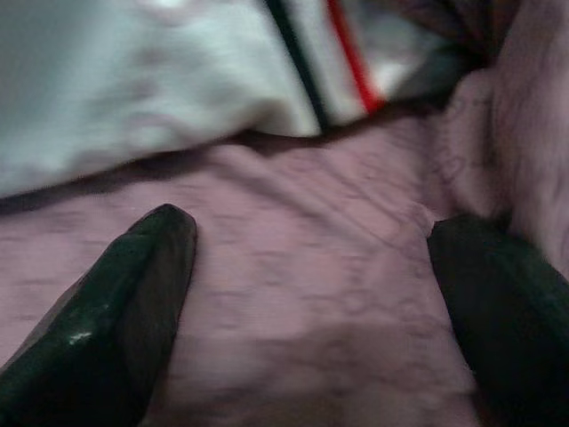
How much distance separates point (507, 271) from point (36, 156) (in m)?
0.111

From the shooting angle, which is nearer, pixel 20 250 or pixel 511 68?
pixel 511 68

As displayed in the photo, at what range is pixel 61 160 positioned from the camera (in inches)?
3.72

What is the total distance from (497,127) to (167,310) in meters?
0.082

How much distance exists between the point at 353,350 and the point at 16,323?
0.254 feet

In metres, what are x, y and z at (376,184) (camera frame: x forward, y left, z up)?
(0.111, -0.027, 0.008)

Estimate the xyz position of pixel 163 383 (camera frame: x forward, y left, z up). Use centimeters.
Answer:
(7.7, 2.6, -3.7)

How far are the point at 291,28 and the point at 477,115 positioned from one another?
0.178 feet

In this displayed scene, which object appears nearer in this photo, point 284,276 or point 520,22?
point 520,22

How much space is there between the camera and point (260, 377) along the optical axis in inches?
3.09

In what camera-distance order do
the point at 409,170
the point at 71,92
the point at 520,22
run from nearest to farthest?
the point at 520,22 < the point at 71,92 < the point at 409,170

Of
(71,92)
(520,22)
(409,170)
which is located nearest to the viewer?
(520,22)

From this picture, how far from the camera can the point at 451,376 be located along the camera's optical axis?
0.078 metres

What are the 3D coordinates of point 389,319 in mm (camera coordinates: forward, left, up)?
(84, -24, -25)

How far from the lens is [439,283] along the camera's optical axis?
0.090 m

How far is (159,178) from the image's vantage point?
0.109 metres

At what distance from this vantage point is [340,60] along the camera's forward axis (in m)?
0.106

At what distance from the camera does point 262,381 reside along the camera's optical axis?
0.256ft

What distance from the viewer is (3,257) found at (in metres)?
0.092

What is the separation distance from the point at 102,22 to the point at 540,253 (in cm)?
10.8

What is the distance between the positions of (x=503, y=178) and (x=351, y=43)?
5.7 centimetres

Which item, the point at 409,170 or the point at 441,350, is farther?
the point at 409,170

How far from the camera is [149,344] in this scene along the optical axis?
6.9 cm
